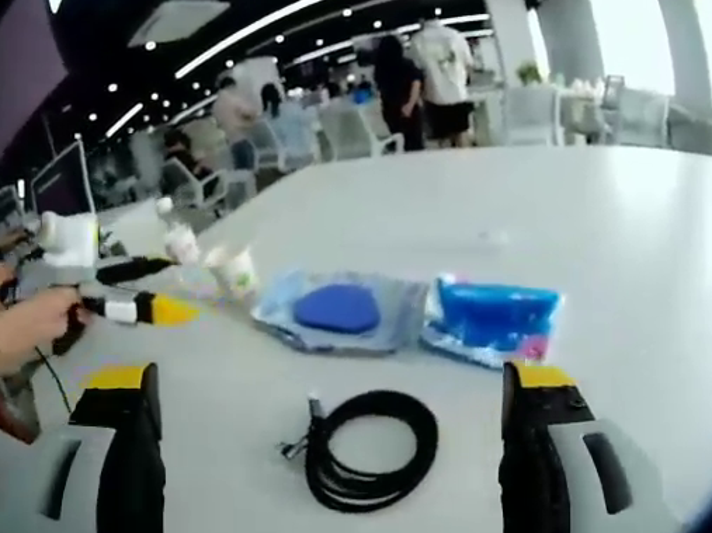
straight-line distance the smaller packet at pixel column 492, row 317 to the point at column 143, row 211 ... 6.9 feet
estimated depth of the smaller packet at pixel column 492, row 317 ... 0.9 feet
dist the point at column 525, row 135 to the point at column 431, row 387 ... 6.7 feet
farther item, the point at column 431, row 387 vs the point at column 287, row 162 ... the point at column 287, row 162
the point at column 495, row 44 camera depth ... 12.5 feet
the point at column 525, row 135 range from camera ... 5.4 feet
3D dist the point at column 292, row 159 to the point at column 180, row 289 ... 8.1 feet
